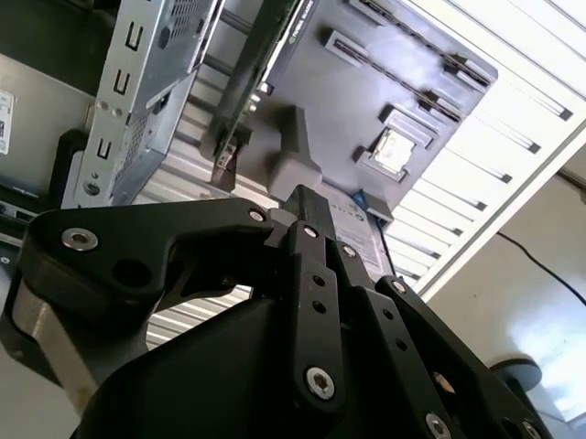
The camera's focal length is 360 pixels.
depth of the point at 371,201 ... 37 centimeters
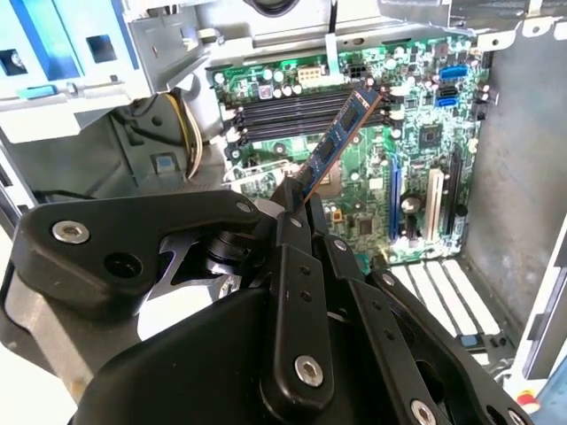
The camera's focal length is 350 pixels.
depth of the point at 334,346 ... 8 centimeters
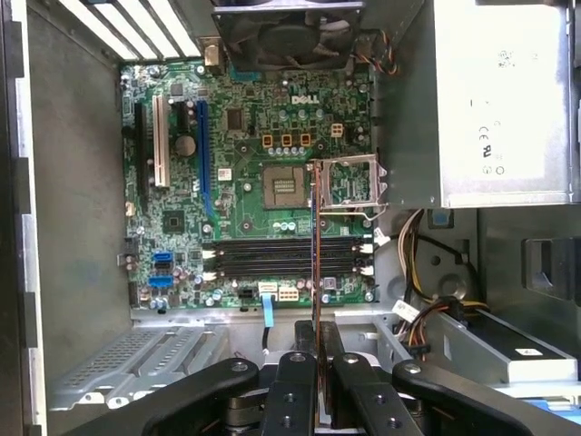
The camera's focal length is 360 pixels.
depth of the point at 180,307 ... 36 centimeters
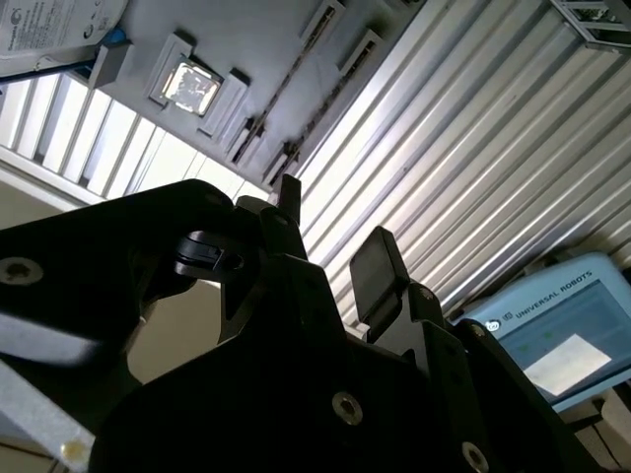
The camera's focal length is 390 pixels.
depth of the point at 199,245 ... 10 centimeters
